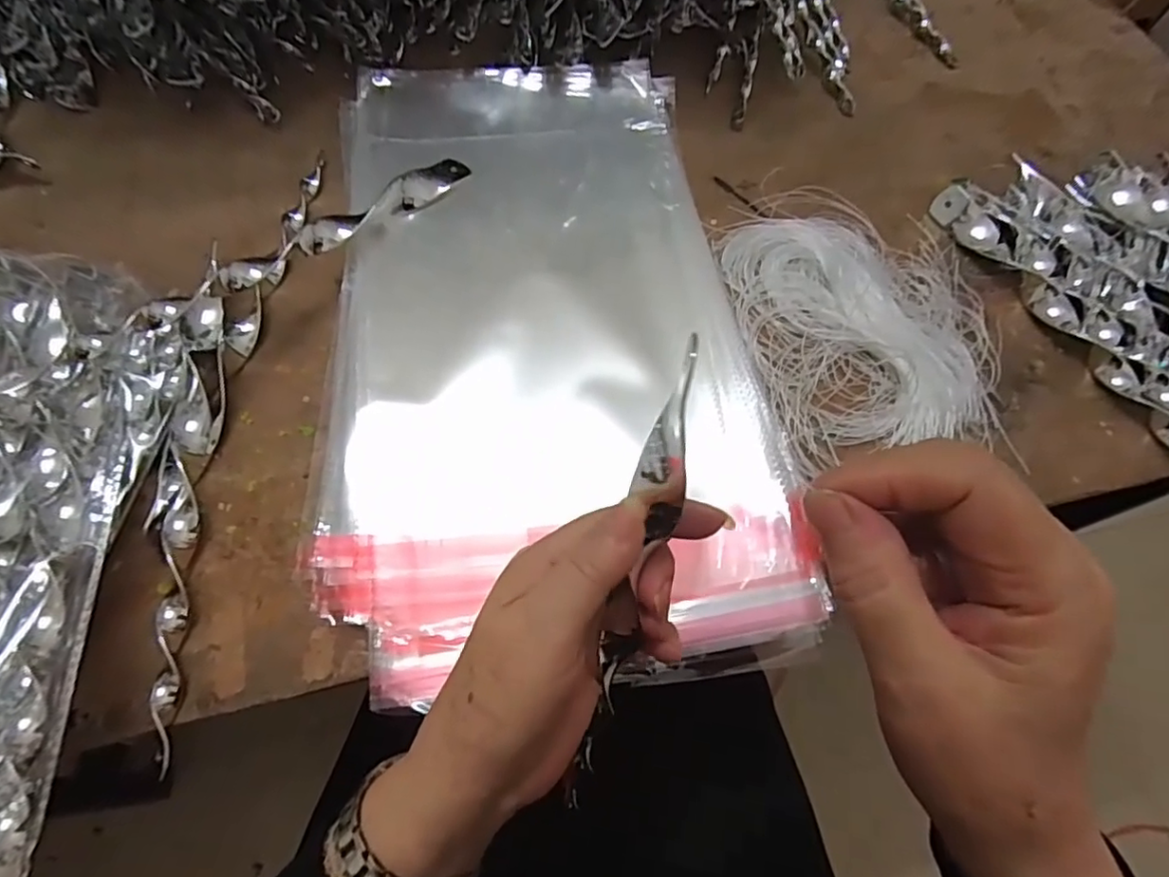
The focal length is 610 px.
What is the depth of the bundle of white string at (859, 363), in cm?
40.0
